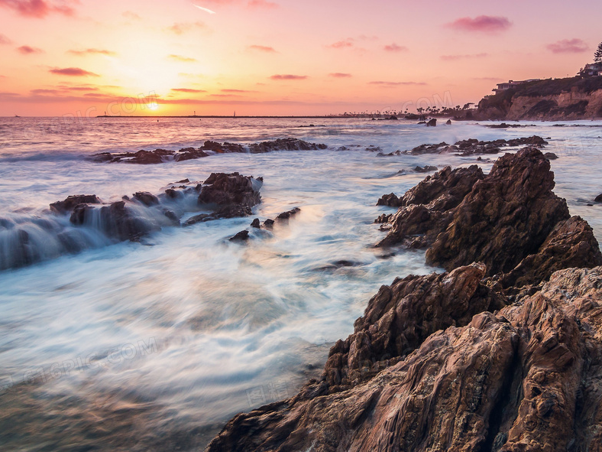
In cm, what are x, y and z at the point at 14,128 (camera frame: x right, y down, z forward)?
(-4966, -1706, 7347)

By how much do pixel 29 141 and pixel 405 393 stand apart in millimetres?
50029

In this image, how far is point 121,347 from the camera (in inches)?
253

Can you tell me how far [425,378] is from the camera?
9.74 feet

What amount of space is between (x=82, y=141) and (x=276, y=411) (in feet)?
154

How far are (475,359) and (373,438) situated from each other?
0.96 m

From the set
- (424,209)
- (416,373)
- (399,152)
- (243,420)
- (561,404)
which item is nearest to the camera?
(561,404)

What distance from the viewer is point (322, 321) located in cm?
671

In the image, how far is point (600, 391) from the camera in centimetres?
253

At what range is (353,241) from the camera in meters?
10.5

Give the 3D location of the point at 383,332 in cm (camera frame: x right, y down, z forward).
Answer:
(94, 120, 436)

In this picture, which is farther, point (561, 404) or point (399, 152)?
point (399, 152)

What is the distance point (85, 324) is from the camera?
7.34m

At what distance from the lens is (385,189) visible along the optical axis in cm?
1750

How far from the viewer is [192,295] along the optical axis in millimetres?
8012

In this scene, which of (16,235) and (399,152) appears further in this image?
(399,152)

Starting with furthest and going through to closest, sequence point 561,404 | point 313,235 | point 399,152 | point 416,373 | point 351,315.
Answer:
point 399,152 → point 313,235 → point 351,315 → point 416,373 → point 561,404

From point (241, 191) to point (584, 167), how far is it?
1902cm

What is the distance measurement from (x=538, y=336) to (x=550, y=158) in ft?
84.5

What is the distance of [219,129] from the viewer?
81246 millimetres

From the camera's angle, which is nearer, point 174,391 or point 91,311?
point 174,391

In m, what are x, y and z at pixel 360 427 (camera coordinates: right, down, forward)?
(0.47, 1.59, 3.07)

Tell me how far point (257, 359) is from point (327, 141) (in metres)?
47.9
